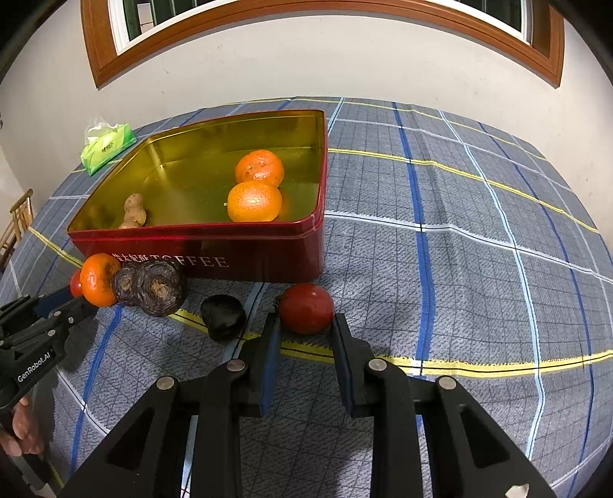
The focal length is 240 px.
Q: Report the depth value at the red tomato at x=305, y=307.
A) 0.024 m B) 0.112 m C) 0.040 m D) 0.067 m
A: B)
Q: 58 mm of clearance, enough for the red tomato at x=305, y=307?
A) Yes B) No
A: A)
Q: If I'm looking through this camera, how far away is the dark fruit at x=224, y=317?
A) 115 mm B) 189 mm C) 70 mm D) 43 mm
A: A)
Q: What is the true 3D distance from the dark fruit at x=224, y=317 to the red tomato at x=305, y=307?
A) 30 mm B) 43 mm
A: B)
